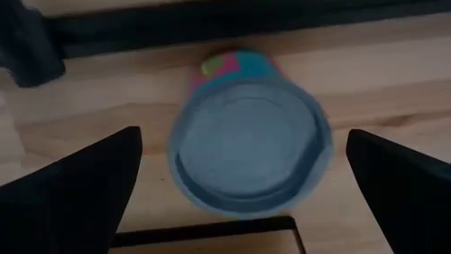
fingertip distance (the can)	0.4 inches
